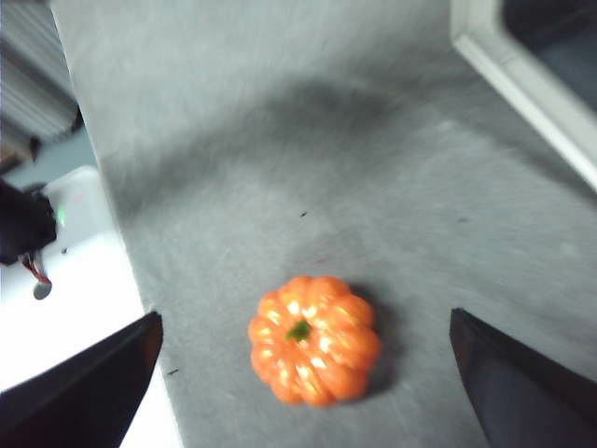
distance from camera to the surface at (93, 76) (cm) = 48.2
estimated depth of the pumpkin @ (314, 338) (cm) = 25.9
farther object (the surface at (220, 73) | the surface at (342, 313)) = surface at (220, 73)
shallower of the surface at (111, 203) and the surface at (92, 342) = surface at (92, 342)
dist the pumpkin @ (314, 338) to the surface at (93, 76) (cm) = 41.0
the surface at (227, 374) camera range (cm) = 31.5
